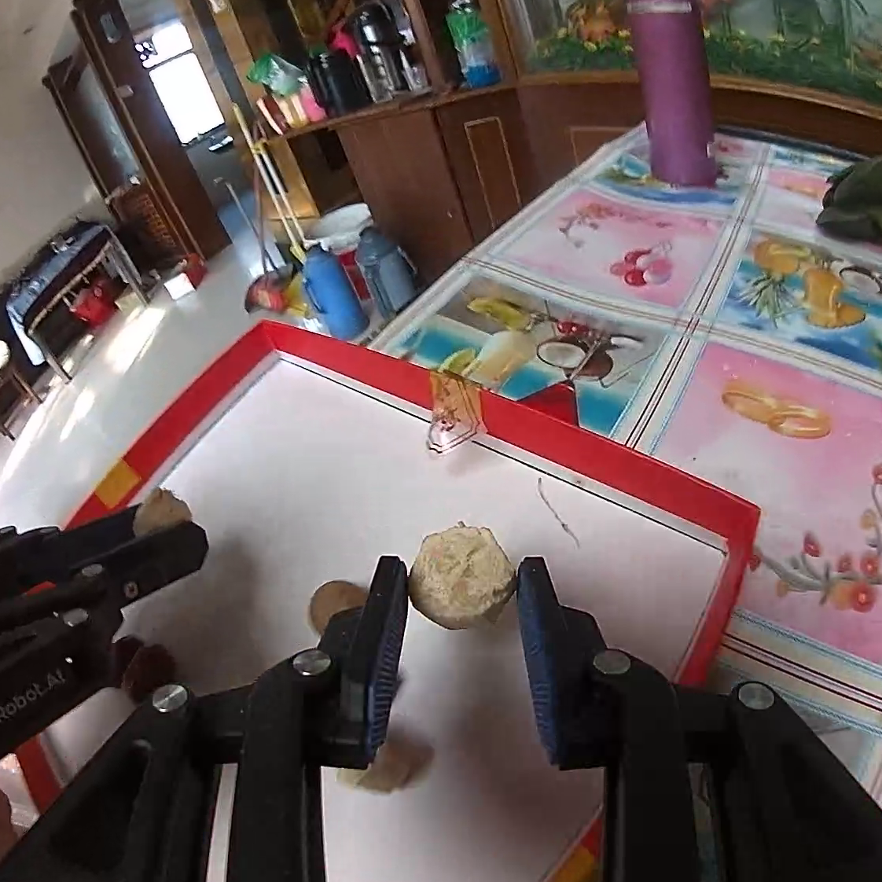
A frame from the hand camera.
A vertical partition drawn in the image halfway between the purple flask and the pale round chunk splits the picture in two. Which part holds the pale round chunk: right or left?
Answer:
Left
Looking from the camera, should the label 'the pale round chunk is on the right of the purple flask' be rejected?
Answer:
Yes
With focus locked on the pale round chunk, does the purple flask sit in front of the focus or behind the focus?
Answer:
Behind the focus
Taking image rows numbered from the top, is the row of the purple flask minus the row of the pale round chunk negative or positive?
Answer:
Negative
